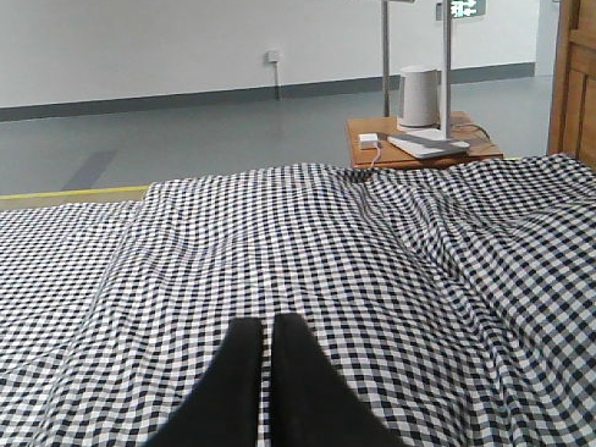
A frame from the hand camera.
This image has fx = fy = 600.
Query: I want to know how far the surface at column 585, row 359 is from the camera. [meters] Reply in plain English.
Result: Roughly 0.716 meters.
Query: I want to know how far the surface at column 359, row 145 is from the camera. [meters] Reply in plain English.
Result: Roughly 1.807 meters.
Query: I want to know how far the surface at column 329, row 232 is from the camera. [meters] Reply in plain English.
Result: Roughly 1.067 meters.
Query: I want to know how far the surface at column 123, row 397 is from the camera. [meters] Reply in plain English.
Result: Roughly 0.711 meters.
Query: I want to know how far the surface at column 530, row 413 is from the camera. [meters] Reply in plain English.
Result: Roughly 0.709 meters.
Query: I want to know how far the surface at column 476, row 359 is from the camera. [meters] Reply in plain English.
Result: Roughly 0.795 meters.
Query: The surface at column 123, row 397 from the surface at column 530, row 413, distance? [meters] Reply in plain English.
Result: About 0.466 meters, straight-line.
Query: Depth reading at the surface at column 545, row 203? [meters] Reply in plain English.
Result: It's 1.221 meters away.
